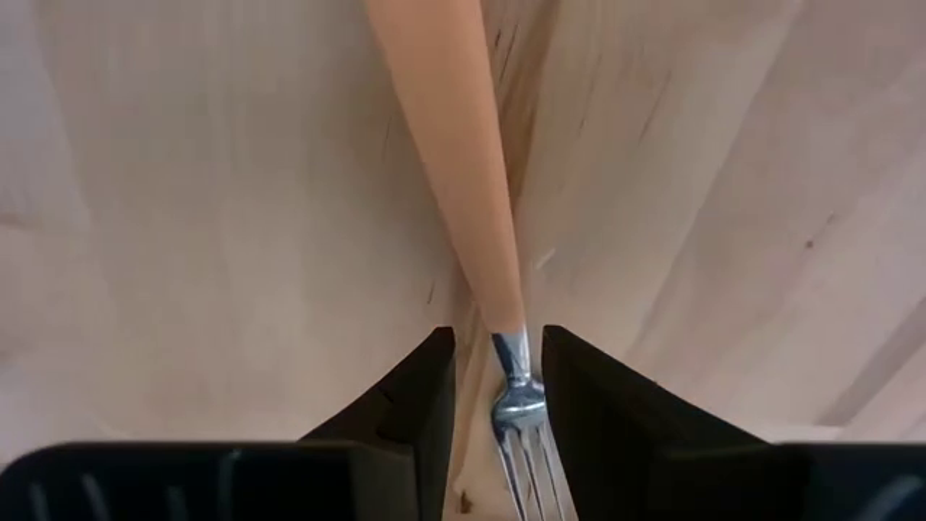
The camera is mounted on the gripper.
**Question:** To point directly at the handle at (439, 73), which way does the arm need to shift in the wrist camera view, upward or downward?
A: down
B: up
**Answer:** B: up

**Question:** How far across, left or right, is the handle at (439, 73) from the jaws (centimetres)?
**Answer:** left 1.4 cm

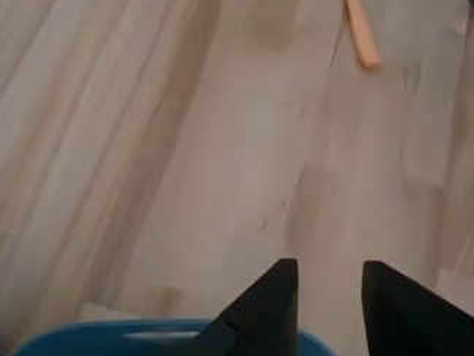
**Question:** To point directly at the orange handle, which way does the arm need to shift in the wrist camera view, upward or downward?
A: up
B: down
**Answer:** A: up

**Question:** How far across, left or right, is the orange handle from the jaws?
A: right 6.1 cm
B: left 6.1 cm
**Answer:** A: right 6.1 cm

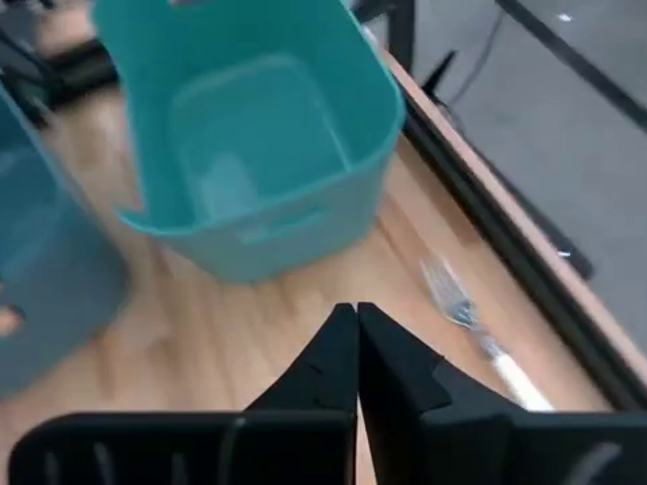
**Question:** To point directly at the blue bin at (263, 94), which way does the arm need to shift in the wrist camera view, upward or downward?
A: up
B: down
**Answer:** A: up

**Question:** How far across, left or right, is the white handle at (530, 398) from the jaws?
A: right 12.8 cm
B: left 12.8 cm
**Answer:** A: right 12.8 cm

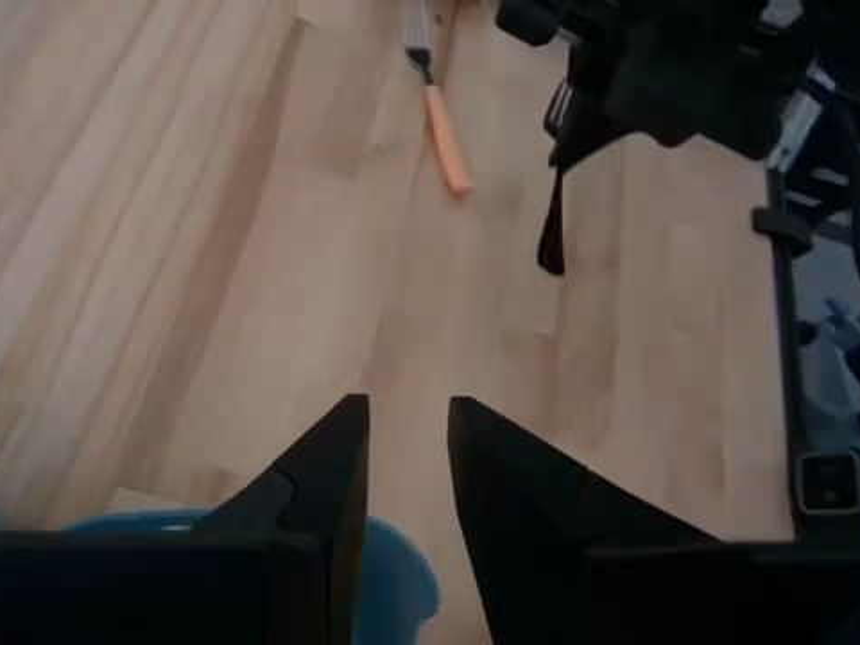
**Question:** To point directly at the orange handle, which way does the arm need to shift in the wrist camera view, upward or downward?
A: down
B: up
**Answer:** B: up

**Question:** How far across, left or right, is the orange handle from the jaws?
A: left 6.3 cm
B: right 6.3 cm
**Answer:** B: right 6.3 cm

